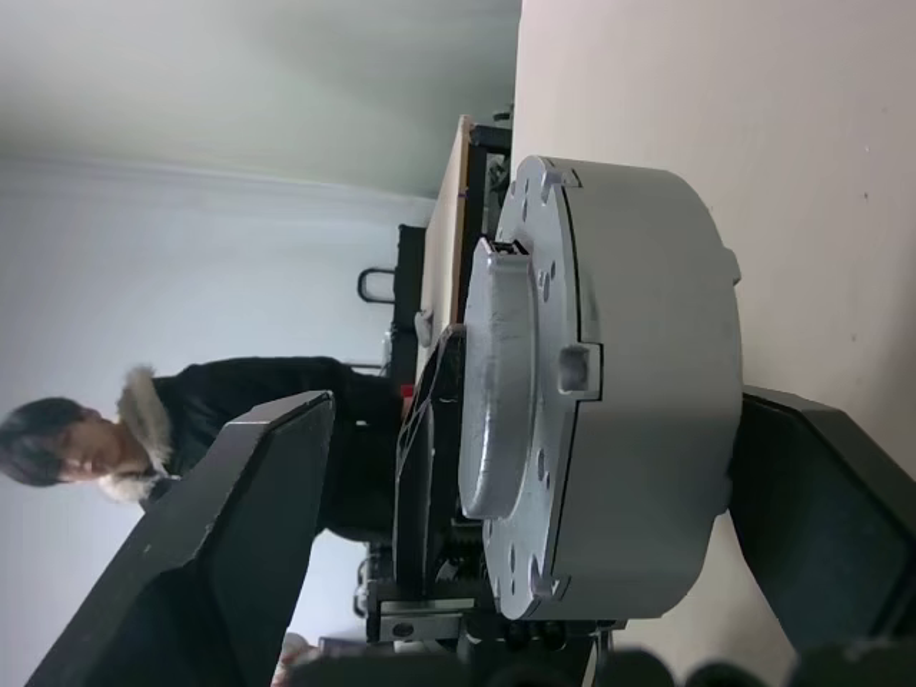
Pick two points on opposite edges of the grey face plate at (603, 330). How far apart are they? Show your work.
Real span ≈ 7.7 cm
Endpoints: (593, 618), (610, 165)
Apparent span = √((610 − 593)² + (618 − 165)²) = 453 px
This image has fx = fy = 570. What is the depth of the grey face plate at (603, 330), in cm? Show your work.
Depth = focal length × real span ÷ apparent span = 570 × 7.7 ÷ 453 = 9.7 cm
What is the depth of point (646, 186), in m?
0.091
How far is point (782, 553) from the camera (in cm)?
7.5
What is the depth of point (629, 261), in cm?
8.1
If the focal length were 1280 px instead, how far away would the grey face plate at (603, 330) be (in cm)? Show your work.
Depth = focal length × real span ÷ apparent span = 1280 × 7.7 ÷ 453 = 21.8 cm
